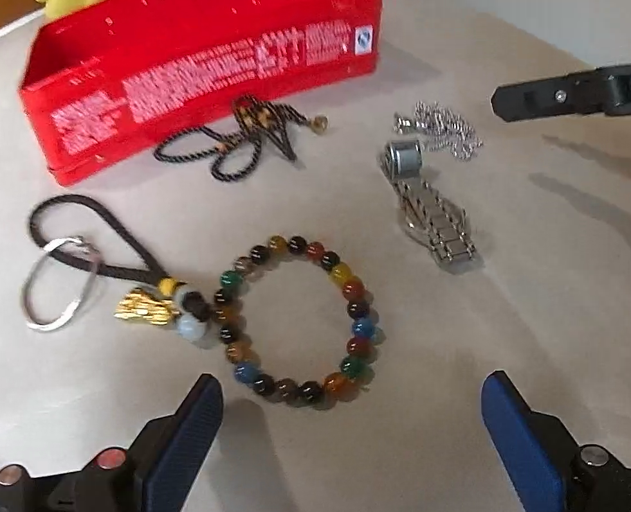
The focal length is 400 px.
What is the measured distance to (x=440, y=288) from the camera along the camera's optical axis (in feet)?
0.497

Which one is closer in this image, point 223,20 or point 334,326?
point 334,326

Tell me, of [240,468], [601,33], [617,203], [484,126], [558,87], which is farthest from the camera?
[601,33]

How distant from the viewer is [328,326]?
0.143 m

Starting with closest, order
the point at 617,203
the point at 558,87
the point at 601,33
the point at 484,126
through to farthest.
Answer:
the point at 558,87, the point at 617,203, the point at 484,126, the point at 601,33

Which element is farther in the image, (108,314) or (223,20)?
(223,20)

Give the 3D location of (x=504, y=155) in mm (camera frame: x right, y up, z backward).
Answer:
(112, 62, -213)

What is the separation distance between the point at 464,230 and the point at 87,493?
0.541 ft

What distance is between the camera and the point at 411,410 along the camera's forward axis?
0.394 feet

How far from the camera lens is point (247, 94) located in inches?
9.29

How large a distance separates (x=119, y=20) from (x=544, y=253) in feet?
1.409

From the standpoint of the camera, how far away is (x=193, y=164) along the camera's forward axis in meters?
0.207

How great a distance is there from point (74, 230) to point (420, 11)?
1.507ft

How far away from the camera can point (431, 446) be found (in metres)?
0.112

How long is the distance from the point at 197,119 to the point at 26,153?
0.476 ft

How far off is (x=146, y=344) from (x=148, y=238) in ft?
0.183

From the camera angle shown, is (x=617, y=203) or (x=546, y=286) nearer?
(x=546, y=286)

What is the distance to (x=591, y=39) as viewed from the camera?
28.64 inches

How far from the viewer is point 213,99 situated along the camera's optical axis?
0.741 feet

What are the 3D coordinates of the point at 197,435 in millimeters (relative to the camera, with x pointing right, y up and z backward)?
(-32, -47, -94)

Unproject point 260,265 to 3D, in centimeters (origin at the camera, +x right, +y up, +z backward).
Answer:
(-2.3, -0.4, -16.1)

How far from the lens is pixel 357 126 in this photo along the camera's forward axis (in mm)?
227

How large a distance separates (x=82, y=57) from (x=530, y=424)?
46.0cm
